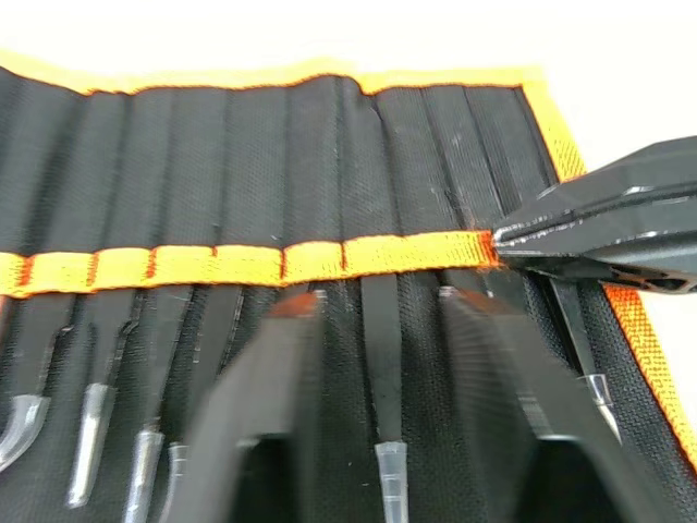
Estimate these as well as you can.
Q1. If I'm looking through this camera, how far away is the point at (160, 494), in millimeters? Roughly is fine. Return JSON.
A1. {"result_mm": 91}

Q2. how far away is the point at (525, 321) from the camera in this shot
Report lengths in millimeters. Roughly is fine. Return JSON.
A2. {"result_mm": 76}

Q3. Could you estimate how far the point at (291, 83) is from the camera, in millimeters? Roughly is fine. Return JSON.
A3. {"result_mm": 148}

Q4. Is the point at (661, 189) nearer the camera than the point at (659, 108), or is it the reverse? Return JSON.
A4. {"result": "point at (661, 189)"}

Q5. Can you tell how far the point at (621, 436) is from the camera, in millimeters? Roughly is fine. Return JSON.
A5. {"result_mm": 98}

